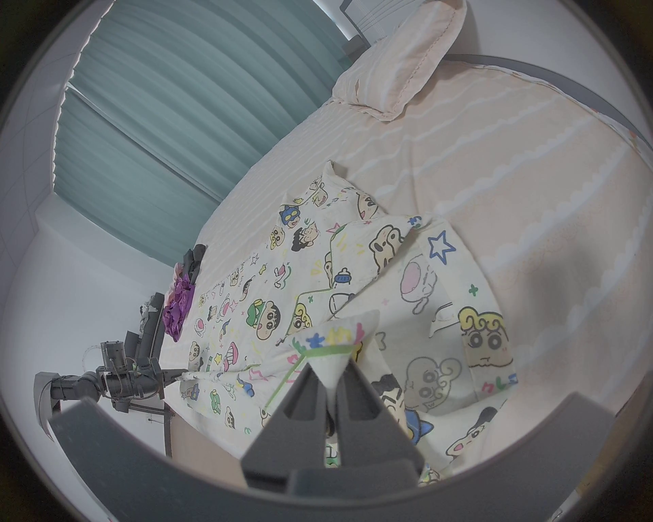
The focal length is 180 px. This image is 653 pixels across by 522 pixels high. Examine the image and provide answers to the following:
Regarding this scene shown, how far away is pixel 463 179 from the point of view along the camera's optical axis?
0.516 ft

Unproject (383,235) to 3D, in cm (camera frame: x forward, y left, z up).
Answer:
(16.0, -5.4, 2.4)

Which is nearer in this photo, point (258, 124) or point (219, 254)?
point (219, 254)

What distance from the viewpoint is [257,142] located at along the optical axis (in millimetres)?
1226

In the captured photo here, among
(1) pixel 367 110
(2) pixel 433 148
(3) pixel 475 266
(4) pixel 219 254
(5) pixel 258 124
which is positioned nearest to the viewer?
(3) pixel 475 266

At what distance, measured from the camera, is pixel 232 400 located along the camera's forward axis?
0.669 ft

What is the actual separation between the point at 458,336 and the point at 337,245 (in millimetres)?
145

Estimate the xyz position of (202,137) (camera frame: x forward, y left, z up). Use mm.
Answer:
(1083, 1026, 1025)

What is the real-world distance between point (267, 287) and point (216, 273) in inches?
13.80

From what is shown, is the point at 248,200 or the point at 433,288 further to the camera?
the point at 248,200

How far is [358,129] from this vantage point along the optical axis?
1.170 ft

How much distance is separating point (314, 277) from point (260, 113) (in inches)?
59.56

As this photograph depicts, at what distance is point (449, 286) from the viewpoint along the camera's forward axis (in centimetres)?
11.6

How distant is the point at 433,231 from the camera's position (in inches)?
5.21

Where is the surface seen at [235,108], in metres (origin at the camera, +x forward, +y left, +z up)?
(0.983, 0.694, 1.169)

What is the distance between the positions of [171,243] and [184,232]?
0.340 meters

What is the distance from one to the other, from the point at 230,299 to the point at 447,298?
39.7 cm

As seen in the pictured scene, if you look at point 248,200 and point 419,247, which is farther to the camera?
point 248,200

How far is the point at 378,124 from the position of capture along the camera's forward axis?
1.048 feet

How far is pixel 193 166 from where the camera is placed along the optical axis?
1234mm

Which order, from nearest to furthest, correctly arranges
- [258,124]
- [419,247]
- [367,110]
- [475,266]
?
[475,266] → [419,247] → [367,110] → [258,124]

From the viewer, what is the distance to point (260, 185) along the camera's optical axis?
67.4 cm

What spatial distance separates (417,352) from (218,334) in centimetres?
38.7
